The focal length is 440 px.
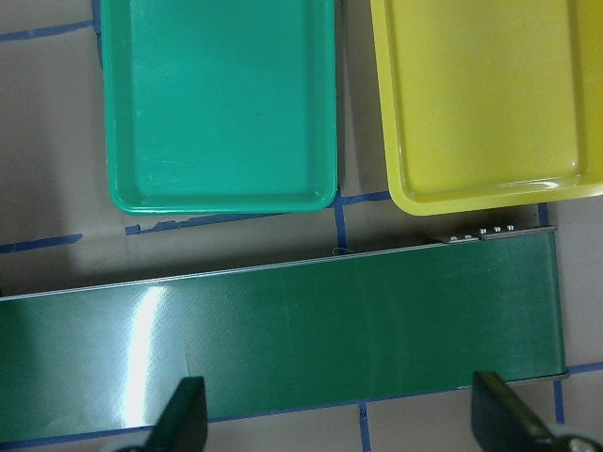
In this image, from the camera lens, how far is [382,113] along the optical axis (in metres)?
0.470

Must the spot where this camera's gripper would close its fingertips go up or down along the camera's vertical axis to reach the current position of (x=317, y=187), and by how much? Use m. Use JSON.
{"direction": "up", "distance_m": 0.101}

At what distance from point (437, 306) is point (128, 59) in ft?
1.420

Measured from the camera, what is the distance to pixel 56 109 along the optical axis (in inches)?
19.83

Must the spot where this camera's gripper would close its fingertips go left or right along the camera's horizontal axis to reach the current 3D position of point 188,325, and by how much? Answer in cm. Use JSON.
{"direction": "left", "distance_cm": 13.0}

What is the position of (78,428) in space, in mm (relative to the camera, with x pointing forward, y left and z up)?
(459, 236, -214)

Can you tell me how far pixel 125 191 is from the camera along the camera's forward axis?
0.492 m

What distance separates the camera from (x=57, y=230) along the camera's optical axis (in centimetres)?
51.3

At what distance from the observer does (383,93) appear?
1.540 feet

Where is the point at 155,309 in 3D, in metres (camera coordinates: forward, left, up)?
(0.450, 0.151, -0.086)

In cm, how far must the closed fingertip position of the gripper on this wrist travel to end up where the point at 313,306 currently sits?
28.8

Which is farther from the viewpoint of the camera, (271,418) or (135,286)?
(271,418)

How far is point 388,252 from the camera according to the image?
0.443 m

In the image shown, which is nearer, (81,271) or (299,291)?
(299,291)

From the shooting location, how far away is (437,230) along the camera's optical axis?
51.0 centimetres

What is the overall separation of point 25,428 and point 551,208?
630 millimetres

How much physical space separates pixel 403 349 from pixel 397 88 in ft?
0.943

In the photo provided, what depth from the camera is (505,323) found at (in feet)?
1.466

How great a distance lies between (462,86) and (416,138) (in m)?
0.078

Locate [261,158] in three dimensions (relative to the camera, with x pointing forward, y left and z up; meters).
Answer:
(0.505, 0.048, 0.078)

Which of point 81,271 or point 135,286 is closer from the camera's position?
point 135,286

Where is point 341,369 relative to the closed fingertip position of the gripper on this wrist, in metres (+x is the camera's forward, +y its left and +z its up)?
(0.290, -0.027, -0.090)

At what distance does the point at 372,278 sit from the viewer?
44.4 centimetres

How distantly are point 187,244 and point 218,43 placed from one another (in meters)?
0.232

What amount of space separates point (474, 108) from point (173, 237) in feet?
1.237
